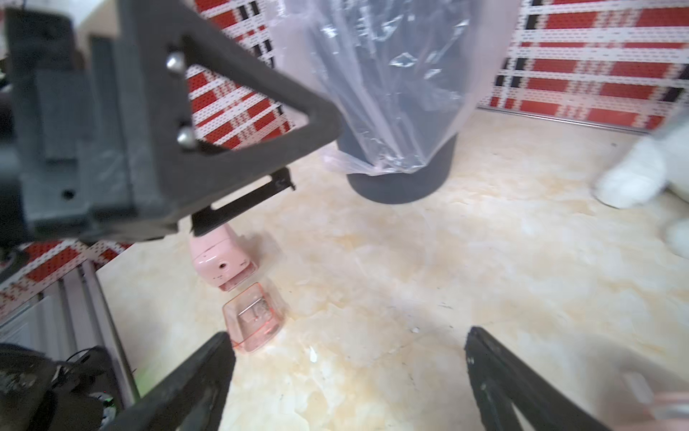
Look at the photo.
<question>how far sideways is the pink pencil sharpener at 222,257 from the tool tip
[a] left by 16 centimeters
[b] right by 16 centimeters</question>
<answer>[a]</answer>
<question>Is the pink pencil sharpener at 222,257 beyond where the jaws end up after a 9.3 centimeters advance along their pointing direction?
[a] No
[b] Yes</question>
<answer>[b]</answer>
